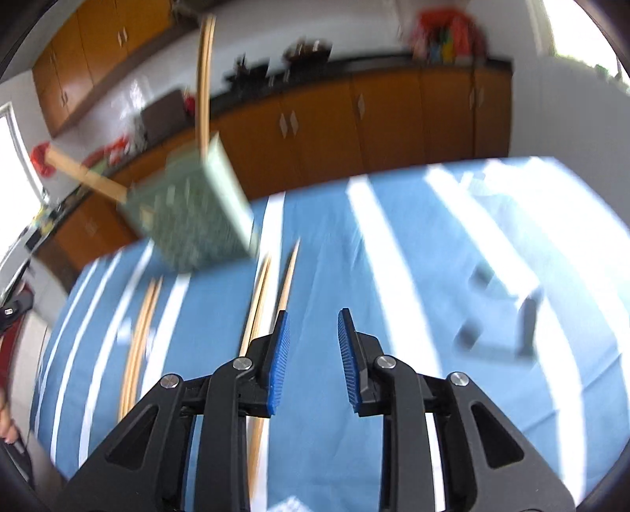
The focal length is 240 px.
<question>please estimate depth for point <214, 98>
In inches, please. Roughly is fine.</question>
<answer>58</answer>
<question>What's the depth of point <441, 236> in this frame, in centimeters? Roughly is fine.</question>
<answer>26</answer>
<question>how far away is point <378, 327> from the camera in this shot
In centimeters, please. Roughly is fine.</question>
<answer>20</answer>
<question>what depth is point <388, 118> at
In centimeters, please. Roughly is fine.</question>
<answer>120</answer>
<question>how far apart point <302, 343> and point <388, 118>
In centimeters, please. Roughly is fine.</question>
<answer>139</answer>
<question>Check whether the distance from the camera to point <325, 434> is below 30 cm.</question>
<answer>yes</answer>
